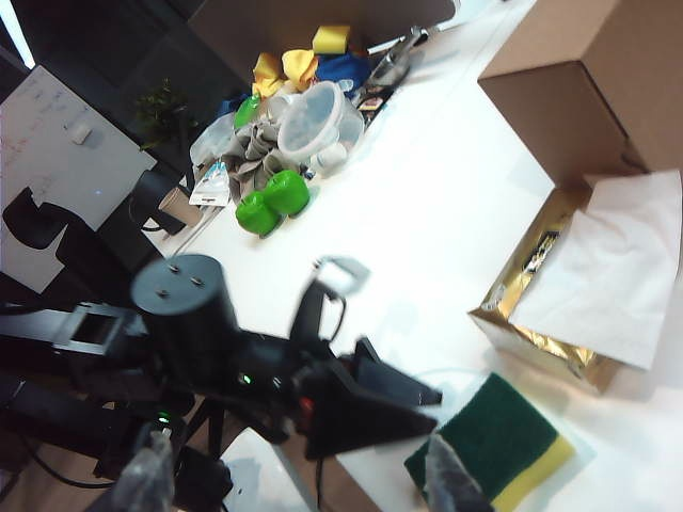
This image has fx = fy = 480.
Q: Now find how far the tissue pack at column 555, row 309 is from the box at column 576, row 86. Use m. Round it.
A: Measured point to point, the box at column 576, row 86 and the tissue pack at column 555, row 309 are 0.14 m apart.
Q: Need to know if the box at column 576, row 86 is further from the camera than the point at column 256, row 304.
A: No
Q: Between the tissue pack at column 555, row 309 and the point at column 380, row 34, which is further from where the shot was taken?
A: Of the point at column 380, row 34 and the tissue pack at column 555, row 309, the one sitting further away is the point at column 380, row 34.
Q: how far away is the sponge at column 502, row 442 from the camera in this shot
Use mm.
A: The distance from the camera to the sponge at column 502, row 442 is 334 mm.
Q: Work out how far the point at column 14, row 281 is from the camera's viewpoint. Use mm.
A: The point at column 14, row 281 lies at roughly 3250 mm from the camera.
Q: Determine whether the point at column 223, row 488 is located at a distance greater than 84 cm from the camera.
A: No
